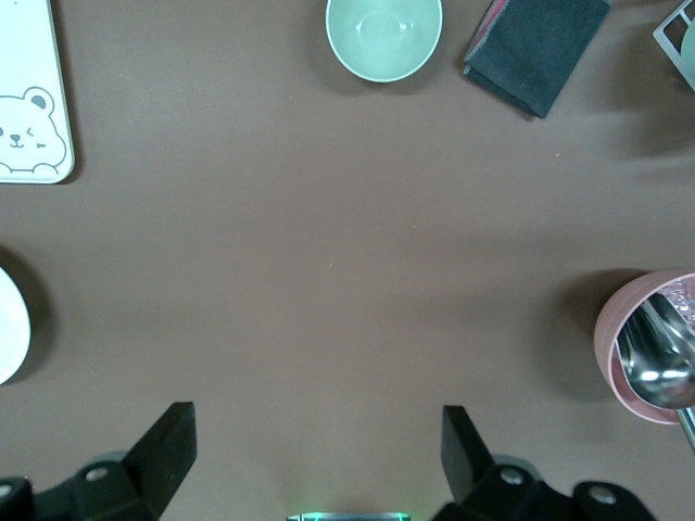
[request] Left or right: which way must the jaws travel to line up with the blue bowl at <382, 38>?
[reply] Looks like right.
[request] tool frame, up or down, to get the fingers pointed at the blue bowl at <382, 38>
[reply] Move the gripper up.
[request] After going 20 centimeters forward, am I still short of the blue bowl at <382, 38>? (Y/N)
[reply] Y
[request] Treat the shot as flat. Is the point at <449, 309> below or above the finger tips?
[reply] The point at <449, 309> appears above the finger tips in the shot.
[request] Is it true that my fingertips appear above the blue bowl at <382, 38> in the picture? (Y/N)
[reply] N.
